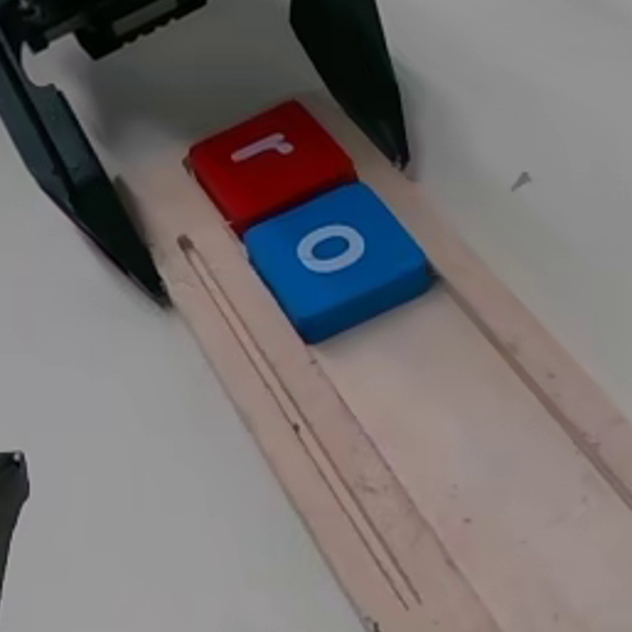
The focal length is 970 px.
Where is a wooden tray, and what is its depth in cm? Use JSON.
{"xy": [505, 534], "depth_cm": 20.1}
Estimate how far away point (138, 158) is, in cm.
28.5
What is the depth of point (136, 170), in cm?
28.3
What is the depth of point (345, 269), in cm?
23.4
